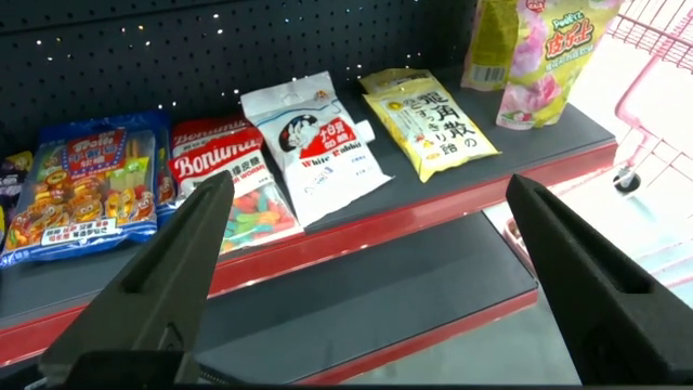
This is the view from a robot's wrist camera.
Suppose a light puff of air blows the yellow packet at column 436, row 134 slightly toward the camera's left. Do the yellow packet at column 436, row 134 and the white packet at column 295, row 109 end up closer together or further apart? -> closer together
Placing cropped thumbnails of the yellow packet at column 436, row 134 and the white packet at column 295, row 109 side by side in their original left-to-right order, which would be at the left end, the white packet at column 295, row 109 or the yellow packet at column 436, row 134? -> the white packet
